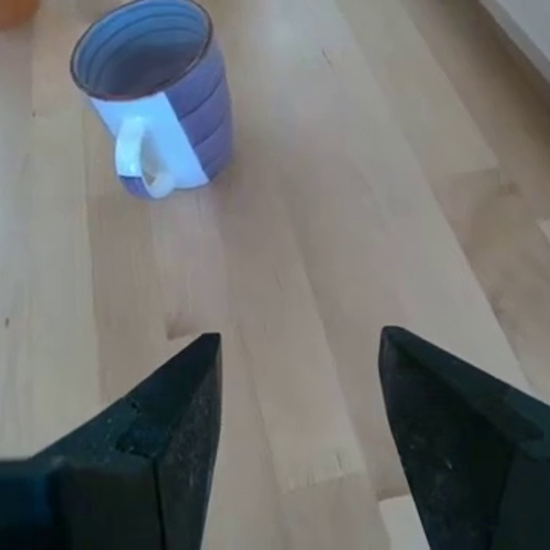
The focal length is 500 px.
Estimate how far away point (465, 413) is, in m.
0.07
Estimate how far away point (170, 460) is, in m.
0.07
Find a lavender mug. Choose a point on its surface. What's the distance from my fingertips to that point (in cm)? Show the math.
Where the fingertips would meet: pixel (297, 361), depth ≈ 10.9 cm
Lavender mug: pixel (147, 60), depth ≈ 31.1 cm
Forward = object depth - fingertip depth = 31.1 - 10.9 = 20.2 cm
Right of the fingertips ≈ -7.4 cm
Down from the fingertips ≈ -15.3 cm
Total distance = √(forward² + right² + down²) = √(20.2² + (-7.4)² + (-15.3)²) = 26.4 cm
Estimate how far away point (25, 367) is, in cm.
31.9
